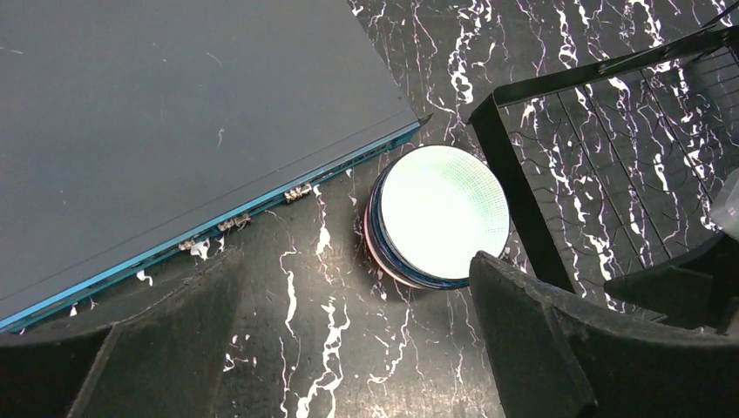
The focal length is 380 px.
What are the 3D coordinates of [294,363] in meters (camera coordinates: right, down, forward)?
(-0.066, 0.145, 0.361)

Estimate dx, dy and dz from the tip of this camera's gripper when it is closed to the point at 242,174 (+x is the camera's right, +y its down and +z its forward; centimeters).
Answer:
(-11.0, -5.3, 20.2)

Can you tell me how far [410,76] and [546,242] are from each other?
0.798 ft

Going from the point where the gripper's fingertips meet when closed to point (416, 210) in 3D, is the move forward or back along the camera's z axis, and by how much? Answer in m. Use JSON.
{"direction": "forward", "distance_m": 0.145}

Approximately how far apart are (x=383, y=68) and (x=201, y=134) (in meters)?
0.196

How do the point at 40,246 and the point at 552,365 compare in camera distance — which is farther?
the point at 40,246

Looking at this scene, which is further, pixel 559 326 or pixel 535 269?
pixel 535 269

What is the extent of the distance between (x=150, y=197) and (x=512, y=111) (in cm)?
40.9

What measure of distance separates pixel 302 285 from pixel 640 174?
43.2cm

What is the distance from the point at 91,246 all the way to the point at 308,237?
191 mm

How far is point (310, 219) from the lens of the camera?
0.395 m

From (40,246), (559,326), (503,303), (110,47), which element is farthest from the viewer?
(110,47)

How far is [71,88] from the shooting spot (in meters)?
0.348

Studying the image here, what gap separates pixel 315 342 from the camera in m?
0.368

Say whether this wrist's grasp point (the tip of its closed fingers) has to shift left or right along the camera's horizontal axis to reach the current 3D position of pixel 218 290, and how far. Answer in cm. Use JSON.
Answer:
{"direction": "left", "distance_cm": 4.5}

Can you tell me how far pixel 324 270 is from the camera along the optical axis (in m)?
0.385

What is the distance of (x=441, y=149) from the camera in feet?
1.022

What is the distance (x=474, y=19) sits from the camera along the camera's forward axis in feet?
1.583

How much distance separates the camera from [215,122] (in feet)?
1.179

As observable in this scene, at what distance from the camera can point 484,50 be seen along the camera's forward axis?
473 mm

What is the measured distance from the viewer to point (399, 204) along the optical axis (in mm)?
293

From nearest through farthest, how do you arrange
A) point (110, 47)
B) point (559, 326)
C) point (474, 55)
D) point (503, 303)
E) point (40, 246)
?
point (559, 326) → point (503, 303) → point (40, 246) → point (110, 47) → point (474, 55)

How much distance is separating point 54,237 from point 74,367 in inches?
13.17

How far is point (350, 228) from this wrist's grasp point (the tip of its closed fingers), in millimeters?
249

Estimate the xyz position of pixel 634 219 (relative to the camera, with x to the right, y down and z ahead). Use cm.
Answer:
(32.7, 0.9, 44.8)

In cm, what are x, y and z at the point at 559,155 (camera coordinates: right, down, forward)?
(23.8, -6.9, 45.4)
